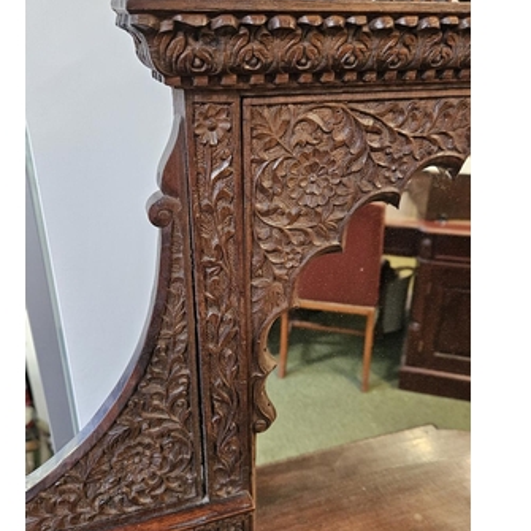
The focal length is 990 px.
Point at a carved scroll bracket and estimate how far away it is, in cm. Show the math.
Position in the image: (332, 187)
Edge pixels: (255, 428), (398, 99)
Size in pixels = √((398 - 255)² + (428 - 99)²) = 359 px
True size ≈ 38.3 cm
Depth = focal length × true size / size in pixels = 990 × 38.3 / 359 = 105.6 cm
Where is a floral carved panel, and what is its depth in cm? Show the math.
Position in the image: (221, 294)
Edge pixels: (211, 103), (227, 496)
Size in pixels = √((227 - 211)² + (496 - 103)²) = 393 px
True size ≈ 41.4 cm
Depth = focal length × true size / size in pixels = 990 × 41.4 / 393 = 104.3 cm
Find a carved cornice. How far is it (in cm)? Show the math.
Position in the image: (297, 40)
Edge pixels: (119, 24), (468, 43)
Size in pixels = √((468 - 119)² + (43 - 24)²) = 350 px
True size ≈ 34.3 cm
Depth = focal length × true size / size in pixels = 990 × 34.3 / 350 = 97.0 cm
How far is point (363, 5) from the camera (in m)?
0.980
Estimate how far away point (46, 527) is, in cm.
106.0
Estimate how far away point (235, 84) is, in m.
0.986
